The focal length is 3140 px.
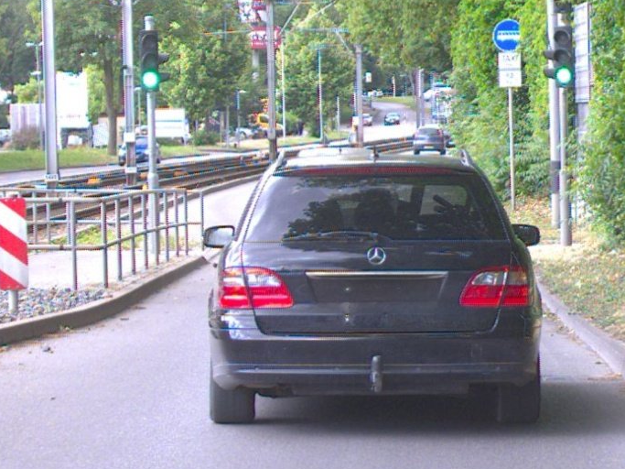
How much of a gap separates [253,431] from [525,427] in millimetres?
1437

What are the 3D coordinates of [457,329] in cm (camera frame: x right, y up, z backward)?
(72, -47, -1553)

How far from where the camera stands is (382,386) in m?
15.5

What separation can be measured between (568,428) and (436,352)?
1337 mm

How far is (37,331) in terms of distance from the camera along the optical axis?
24.2 m

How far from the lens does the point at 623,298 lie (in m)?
28.2

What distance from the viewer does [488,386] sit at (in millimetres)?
15646

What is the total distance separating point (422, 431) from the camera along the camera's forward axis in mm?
16693

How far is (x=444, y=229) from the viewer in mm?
16481

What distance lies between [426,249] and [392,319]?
0.38 meters

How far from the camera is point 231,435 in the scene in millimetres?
16462

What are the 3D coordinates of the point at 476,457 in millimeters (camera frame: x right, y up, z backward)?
(799, -1083, -15317)

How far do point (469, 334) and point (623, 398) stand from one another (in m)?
3.65

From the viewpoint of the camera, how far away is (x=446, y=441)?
16.0 metres

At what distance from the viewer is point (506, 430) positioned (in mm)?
16618

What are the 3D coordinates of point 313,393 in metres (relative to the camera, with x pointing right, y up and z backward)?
(0.01, -0.80, -15.99)
